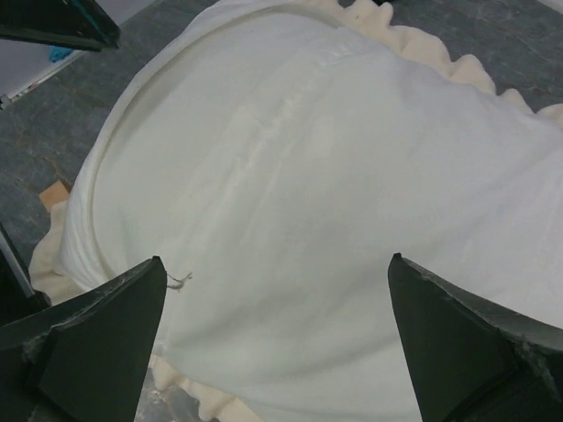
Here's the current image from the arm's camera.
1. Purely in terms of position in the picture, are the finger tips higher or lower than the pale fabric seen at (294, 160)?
In the picture, the finger tips appear lower than the pale fabric seen at (294, 160).
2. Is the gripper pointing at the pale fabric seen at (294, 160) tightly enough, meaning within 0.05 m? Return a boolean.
True
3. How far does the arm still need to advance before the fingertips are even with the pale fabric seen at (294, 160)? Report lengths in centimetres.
It's 8.5 cm.
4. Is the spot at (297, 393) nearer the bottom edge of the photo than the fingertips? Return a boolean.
True.
